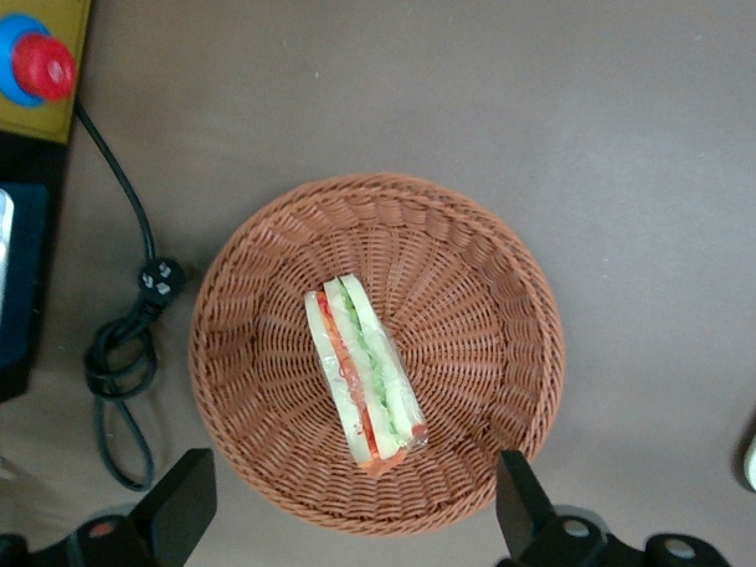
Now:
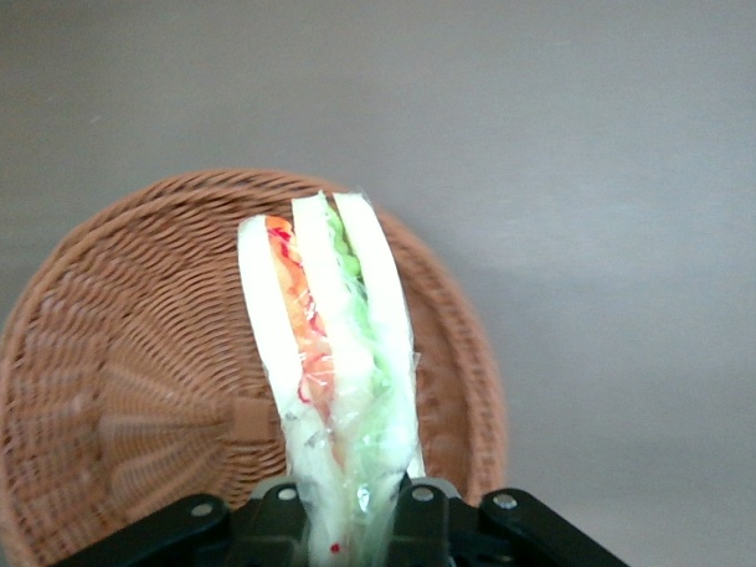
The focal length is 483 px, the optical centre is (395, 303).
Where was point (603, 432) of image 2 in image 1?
[604, 434]
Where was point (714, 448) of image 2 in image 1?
[668, 467]
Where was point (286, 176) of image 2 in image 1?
[474, 204]
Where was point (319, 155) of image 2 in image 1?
[486, 173]
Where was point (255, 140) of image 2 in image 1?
[440, 142]
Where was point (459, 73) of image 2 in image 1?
[615, 148]
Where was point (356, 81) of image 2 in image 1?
[536, 124]
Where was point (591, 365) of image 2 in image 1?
[615, 390]
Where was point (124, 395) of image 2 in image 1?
[285, 303]
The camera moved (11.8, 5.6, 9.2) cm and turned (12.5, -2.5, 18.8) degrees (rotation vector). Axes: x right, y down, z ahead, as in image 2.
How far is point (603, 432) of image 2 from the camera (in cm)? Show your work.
In image 1: (604, 434)
Lens distortion: small
Without the rotation = (604, 434) rotated by (-12.5, 2.5, -18.8) degrees = (698, 470)
Disparity in x = 698 − 603 = 95 px
Pixels from centre = 698 − 395 = 303 px
Depth = (focal length × move right − pixels from centre × move ahead) / disparity = (483 × 11.8 − 303 × 9.2) / 95 = (5699.4 − 2787.6) / 95 = 2911.8 / 95 = 30.7 cm
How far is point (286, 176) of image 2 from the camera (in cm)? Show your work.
In image 1: (474, 204)
Lens distortion: small
Without the rotation = (474, 204) rotated by (-12.5, 2.5, -18.8) degrees = (475, 286)
Disparity in x = 475 − 286 = 189 px
Pixels from centre = 475 − 395 = 80 px
Depth = (focal length × move right − pixels from centre × move ahead) / disparity = (483 × 11.8 − 80 × 9.2) / 189 = (5699.4 − 736) / 189 = 4963.4 / 189 = 26.3 cm
